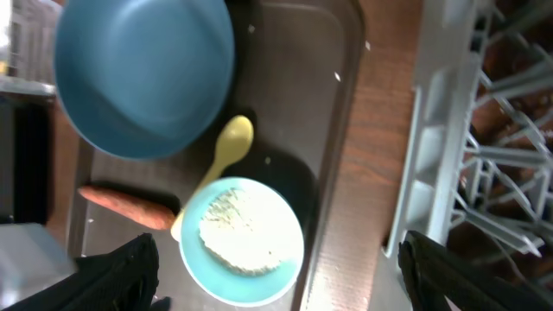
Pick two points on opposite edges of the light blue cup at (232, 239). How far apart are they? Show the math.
Real span ~ 11.8 cm
Edge pixels: (182, 227), (302, 257)
Span in pixels = sqrt((302 - 182)**2 + (257 - 227)**2) = 124 px
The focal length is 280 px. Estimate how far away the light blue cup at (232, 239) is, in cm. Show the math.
Depth = focal length * real span / span in pixels = 280 * 11.8 / 124 = 26.6 cm
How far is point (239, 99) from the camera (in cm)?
29.5
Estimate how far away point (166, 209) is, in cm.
31.1
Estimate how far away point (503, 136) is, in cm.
23.6
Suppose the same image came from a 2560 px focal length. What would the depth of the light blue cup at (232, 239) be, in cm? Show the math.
Depth = focal length * real span / span in pixels = 2560 * 11.8 / 124 = 243.6 cm
